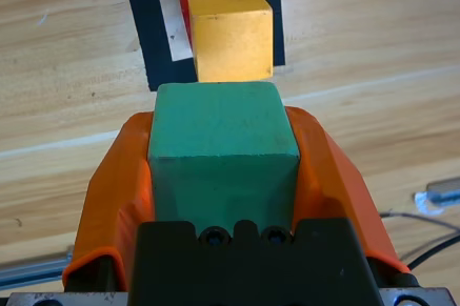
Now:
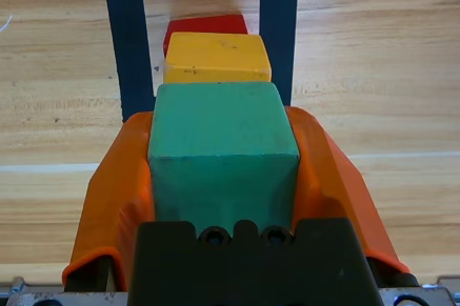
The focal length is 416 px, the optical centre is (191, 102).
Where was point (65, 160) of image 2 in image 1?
[103, 129]
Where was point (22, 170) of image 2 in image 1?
[67, 145]
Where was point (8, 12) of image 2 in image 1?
[45, 6]
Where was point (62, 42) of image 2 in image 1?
[92, 26]
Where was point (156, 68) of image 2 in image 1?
[172, 37]
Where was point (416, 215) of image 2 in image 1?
[400, 131]
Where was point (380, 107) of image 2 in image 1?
[356, 43]
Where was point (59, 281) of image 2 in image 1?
hidden
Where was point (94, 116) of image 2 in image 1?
[124, 86]
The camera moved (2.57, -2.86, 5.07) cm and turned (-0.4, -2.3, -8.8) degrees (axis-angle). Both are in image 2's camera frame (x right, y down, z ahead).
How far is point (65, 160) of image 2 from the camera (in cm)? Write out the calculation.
Match in image 1: (103, 129)
Lens distortion: small
Without the rotation = (103, 129) rotated by (0.4, 2.3, 8.8) degrees = (117, 114)
Parallax in x = 117 - 65 = 52 px
Pixels from centre = 117 - 191 = -74 px
Depth = (focal length · move right - pixels from centre · move ahead) / parallax = (416 · 2.57 - (-74) · 5.07) / 52 = (1069.12 - (-375.18)) / 52 = 1444.3 / 52 = 27.8 cm
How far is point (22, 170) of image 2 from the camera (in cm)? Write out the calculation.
Match in image 1: (67, 145)
Lens distortion: small
Without the rotation = (67, 145) rotated by (0.4, 2.3, 8.8) degrees = (80, 124)
Parallax in x = 80 - 22 = 58 px
Pixels from centre = 80 - 191 = -111 px
Depth = (focal length · move right - pixels from centre · move ahead) / parallax = (416 · 2.57 - (-111) · 5.07) / 58 = (1069.12 - (-562.77)) / 58 = 1631.89 / 58 = 28.1 cm
